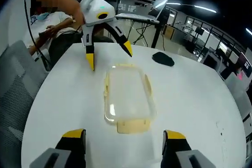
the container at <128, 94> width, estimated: 11.6 centimetres
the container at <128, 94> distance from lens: 22.3 centimetres
